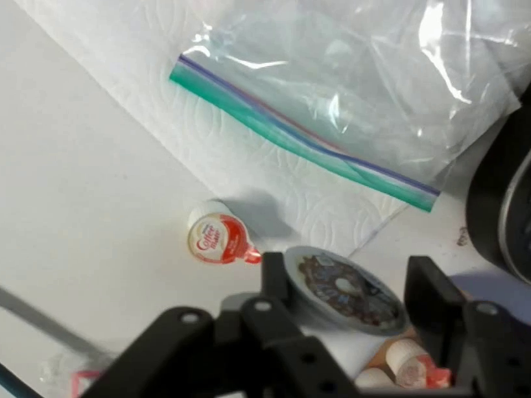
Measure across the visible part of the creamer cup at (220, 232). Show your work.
True size ≈ 3.4 cm
Endpoints: (187, 232), (247, 232)
Apparent size = 247 − 187 = 60 px
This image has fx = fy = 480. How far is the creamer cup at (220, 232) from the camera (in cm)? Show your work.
Depth = focal length × true size / apparent size = 480 × 3.4 / 60 = 27.2 cm
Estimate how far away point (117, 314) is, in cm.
30.3
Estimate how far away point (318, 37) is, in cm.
27.0
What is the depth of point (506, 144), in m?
0.31
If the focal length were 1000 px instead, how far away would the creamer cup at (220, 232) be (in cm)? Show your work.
Depth = focal length × true size / apparent size = 1000 × 3.4 / 60 = 56.7 cm
